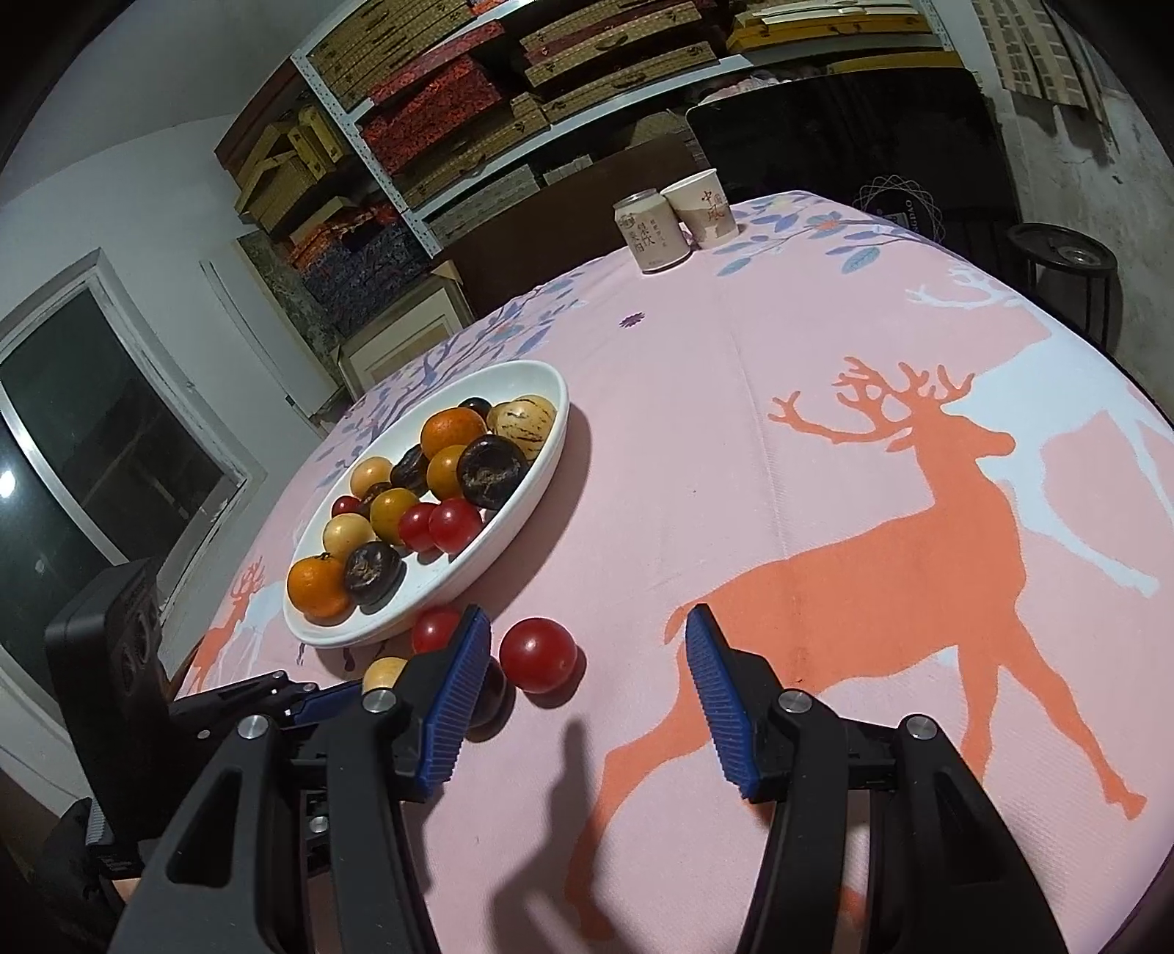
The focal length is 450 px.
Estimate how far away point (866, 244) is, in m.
0.272
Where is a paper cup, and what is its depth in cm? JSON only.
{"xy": [698, 203], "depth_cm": 40.7}
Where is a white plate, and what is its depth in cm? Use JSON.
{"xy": [430, 584], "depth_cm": 19.0}
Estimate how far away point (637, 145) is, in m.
0.989
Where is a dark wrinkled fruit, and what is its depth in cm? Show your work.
Position in the image: (491, 468)
Edges: (468, 500), (509, 441)
Apparent size = √((509 - 468)² + (500 - 441)²) = 72 px
Real size ≈ 3.9 cm
Distance from the camera = focal length · real size / apparent size = 450 · 3.9 / 72 = 24.4 cm
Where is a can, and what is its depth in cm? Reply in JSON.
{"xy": [646, 220], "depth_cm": 42.1}
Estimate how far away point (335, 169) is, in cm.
114.1
